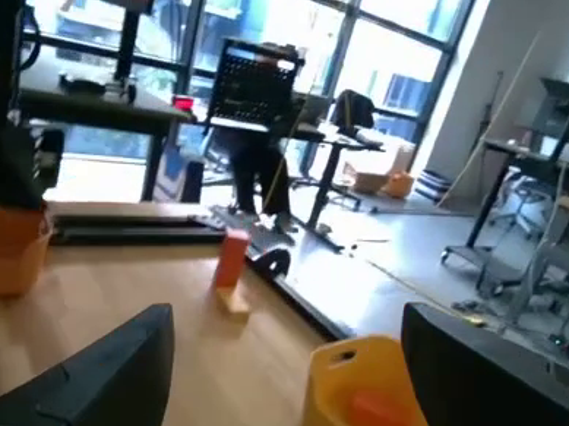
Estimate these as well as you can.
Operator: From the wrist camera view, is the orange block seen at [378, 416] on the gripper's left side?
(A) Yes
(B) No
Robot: B
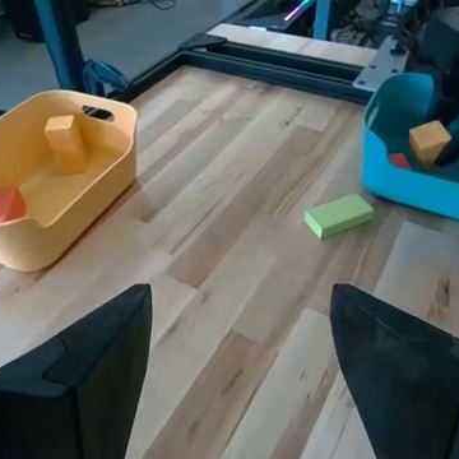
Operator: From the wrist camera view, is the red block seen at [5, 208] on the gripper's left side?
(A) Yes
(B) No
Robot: A
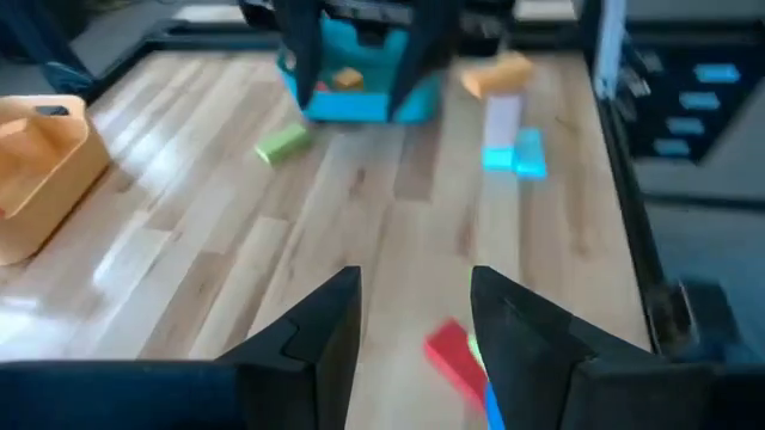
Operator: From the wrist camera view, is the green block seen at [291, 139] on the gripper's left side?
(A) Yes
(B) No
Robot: A
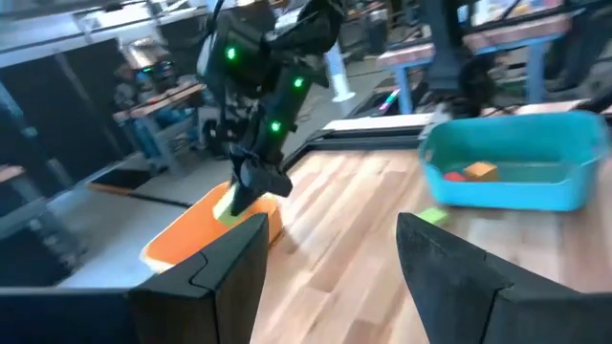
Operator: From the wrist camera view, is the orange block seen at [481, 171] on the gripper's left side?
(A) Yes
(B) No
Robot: B
